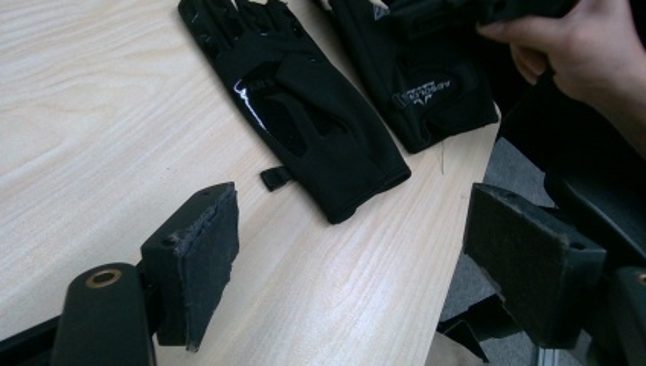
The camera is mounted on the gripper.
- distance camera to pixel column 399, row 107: 10.5 inches
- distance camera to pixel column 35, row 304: 5.3 inches
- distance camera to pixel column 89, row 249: 5.9 inches
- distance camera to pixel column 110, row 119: 7.1 inches
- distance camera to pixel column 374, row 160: 9.1 inches
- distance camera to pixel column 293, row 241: 7.6 inches
